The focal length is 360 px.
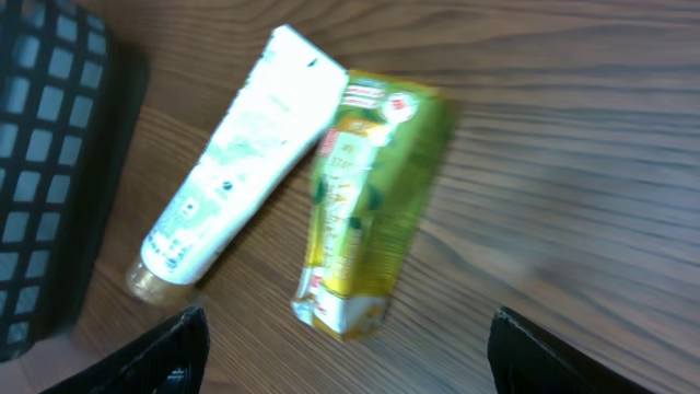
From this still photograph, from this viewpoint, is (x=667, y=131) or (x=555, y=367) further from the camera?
(x=667, y=131)

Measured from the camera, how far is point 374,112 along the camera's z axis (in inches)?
6.72

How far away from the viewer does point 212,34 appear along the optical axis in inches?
12.31

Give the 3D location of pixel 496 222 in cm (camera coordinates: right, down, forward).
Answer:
(7.6, 1.4, 18.0)

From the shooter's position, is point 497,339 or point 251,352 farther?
point 251,352

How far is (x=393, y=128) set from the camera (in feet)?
0.551

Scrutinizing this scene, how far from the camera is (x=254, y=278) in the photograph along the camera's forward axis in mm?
258

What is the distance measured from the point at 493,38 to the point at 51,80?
333 mm

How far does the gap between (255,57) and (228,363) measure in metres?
0.236

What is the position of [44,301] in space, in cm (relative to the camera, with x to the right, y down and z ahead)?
(-29.1, 10.2, 33.8)

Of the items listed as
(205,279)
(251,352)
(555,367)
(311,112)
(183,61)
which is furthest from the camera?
(183,61)

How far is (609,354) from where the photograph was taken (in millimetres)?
151

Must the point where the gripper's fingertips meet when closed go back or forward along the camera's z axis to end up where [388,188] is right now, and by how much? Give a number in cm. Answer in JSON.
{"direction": "forward", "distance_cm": 7.7}

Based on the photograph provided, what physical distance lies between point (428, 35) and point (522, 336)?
182 mm

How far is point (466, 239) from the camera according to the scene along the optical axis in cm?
18.6

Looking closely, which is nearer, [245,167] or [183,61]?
[245,167]

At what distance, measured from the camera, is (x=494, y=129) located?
185mm

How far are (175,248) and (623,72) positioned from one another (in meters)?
0.269

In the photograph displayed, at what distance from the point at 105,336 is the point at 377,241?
1.073 ft

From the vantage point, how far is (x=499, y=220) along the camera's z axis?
0.179m

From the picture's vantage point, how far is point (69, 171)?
1.042 feet

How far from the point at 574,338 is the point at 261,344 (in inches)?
7.47

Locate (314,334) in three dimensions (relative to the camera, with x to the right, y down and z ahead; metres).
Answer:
(-0.021, 0.089, 0.227)

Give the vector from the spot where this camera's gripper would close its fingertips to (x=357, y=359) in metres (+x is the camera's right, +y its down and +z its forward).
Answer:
(0.006, 0.063, 0.116)

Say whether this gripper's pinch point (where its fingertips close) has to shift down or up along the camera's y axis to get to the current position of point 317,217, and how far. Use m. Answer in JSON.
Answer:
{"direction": "up", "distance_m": 0.024}

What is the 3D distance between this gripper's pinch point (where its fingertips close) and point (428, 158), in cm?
11.1

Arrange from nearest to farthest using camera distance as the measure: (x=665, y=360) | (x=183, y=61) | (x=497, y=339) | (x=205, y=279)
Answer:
(x=497, y=339)
(x=665, y=360)
(x=205, y=279)
(x=183, y=61)
